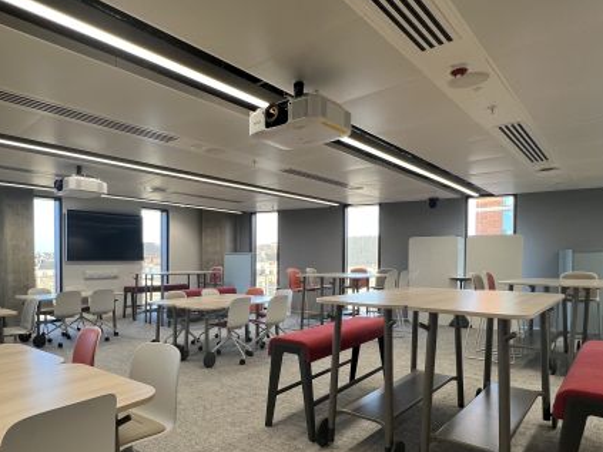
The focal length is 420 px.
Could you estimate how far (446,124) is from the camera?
450 cm

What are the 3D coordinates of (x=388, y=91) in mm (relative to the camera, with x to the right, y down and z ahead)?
(615, -1012, 3549)

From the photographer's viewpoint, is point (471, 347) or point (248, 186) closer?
point (471, 347)

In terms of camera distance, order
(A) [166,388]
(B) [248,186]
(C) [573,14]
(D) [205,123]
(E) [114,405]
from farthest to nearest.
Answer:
(B) [248,186]
(D) [205,123]
(C) [573,14]
(A) [166,388]
(E) [114,405]

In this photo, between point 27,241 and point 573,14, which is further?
point 27,241

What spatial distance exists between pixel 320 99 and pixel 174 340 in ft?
12.0

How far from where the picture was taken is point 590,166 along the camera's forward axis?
21.9ft

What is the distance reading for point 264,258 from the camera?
38.9 ft

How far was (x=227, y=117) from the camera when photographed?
388cm

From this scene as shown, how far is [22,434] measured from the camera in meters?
1.03

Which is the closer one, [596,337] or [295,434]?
[295,434]

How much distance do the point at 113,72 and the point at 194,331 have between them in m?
5.08

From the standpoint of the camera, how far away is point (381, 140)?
507 centimetres

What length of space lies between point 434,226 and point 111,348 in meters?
7.34

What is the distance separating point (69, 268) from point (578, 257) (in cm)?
930

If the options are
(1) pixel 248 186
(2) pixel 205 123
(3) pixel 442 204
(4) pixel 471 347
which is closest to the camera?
(2) pixel 205 123

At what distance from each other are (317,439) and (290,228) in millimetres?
8882

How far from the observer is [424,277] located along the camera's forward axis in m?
8.52

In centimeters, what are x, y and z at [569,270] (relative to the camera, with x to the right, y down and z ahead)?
(430, 81, 787)

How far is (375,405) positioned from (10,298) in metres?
6.75

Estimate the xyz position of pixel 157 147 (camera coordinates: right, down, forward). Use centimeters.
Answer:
(-172, -91, 476)

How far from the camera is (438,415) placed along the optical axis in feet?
11.4

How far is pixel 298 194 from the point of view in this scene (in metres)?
8.69
